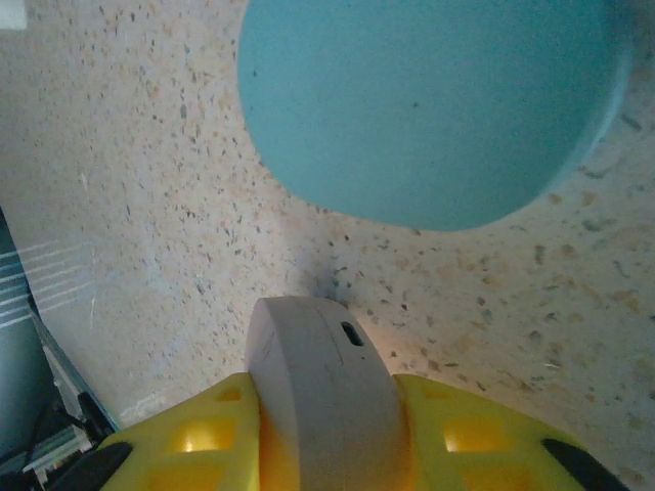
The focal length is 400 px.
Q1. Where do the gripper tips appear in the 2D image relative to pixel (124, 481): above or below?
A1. above

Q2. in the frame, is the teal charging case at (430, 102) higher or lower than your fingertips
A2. higher

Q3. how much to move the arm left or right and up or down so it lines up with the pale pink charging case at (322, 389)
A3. left by 0.1 in, up by 0.6 in

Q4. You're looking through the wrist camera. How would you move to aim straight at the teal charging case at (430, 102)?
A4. right by 0.4 in, up by 2.6 in

